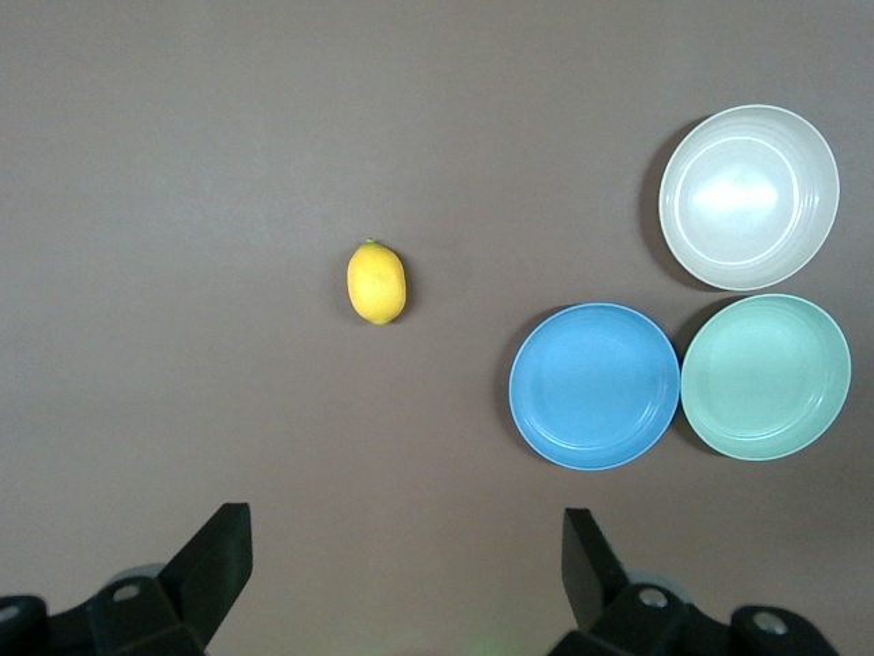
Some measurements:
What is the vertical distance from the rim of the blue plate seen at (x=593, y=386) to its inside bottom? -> 1.5 centimeters
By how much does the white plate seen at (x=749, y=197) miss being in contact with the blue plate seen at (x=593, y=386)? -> 7.0 centimeters
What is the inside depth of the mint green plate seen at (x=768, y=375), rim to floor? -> 1.4 centimeters
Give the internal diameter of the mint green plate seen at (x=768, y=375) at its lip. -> 18.4 centimeters
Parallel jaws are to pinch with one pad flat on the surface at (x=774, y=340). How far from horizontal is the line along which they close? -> 88°
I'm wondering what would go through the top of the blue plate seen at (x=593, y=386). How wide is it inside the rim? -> 18.6 centimeters
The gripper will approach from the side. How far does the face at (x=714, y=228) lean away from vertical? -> 89°
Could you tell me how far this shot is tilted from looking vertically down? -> 8°
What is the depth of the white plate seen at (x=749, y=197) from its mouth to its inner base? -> 1.4 centimeters
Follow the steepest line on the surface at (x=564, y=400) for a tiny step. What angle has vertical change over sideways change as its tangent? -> 1°
